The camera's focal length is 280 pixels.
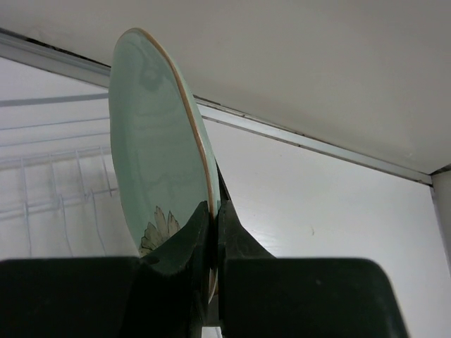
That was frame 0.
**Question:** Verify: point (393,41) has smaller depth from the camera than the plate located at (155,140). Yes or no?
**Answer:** No.

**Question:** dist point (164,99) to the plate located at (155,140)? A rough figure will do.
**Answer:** Just about 4 centimeters.

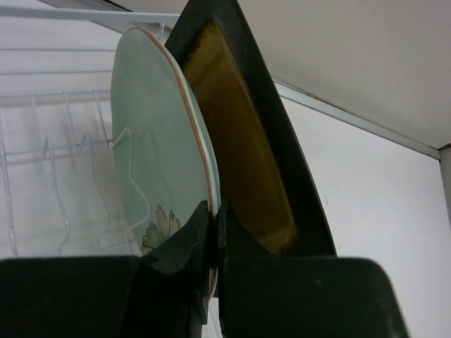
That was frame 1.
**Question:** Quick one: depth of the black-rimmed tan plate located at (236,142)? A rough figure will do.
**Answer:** It's roughly 17 centimeters from the lens.

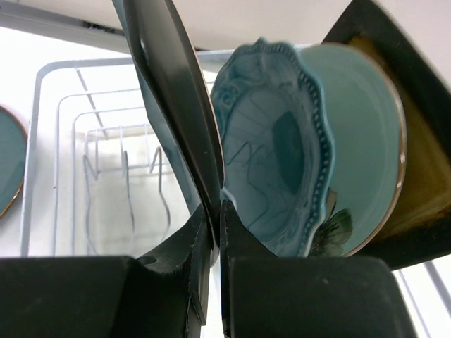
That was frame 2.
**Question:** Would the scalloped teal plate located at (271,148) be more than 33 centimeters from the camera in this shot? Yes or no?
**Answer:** No.

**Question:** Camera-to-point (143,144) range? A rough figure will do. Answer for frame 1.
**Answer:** It's about 22 centimeters away.

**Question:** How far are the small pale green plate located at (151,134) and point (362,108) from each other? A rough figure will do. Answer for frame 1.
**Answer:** Approximately 45 centimeters.

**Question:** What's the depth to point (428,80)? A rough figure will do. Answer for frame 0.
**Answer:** It's 40 centimeters away.

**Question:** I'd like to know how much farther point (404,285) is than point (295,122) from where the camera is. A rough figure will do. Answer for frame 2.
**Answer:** 12 centimeters.

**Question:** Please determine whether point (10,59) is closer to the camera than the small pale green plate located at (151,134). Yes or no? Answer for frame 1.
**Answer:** No.

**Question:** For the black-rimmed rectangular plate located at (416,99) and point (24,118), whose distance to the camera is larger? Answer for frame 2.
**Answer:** My answer is point (24,118).

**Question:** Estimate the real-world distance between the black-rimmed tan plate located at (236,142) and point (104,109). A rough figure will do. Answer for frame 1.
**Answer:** I'd say 22 centimeters.

